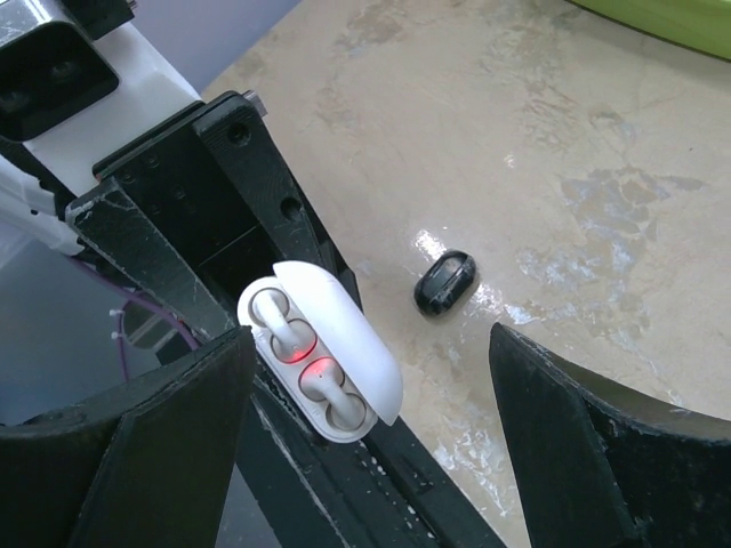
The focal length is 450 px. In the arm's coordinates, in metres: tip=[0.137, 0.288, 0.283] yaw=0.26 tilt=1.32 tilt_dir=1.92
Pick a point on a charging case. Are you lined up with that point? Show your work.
Charging case: pixel (318, 301)
Going straight down, the gripper lands at: (370, 334)
Offset right in the picture ~ -0.013 m
Offset up in the picture ~ 0.007 m
Picture right, in the arm's axes = (cos(yaw), sin(yaw)) = (cos(0.26), sin(0.26)) = (0.966, 0.257)
Picture up, in the arm's axes = (-sin(yaw), cos(yaw)) = (-0.257, 0.966)
Move = offset right * picture right + offset up * picture up = -0.013 * (0.966, 0.257) + 0.007 * (-0.257, 0.966) = (-0.014, 0.003) m
Goal = tip + move = (0.137, 0.288) + (-0.014, 0.003) = (0.123, 0.291) m
Length of the move = sqrt((-0.014)**2 + 0.003**2) = 0.014 m
Lined up (within 0.02 m)? 0.014 < 0.02, so yes
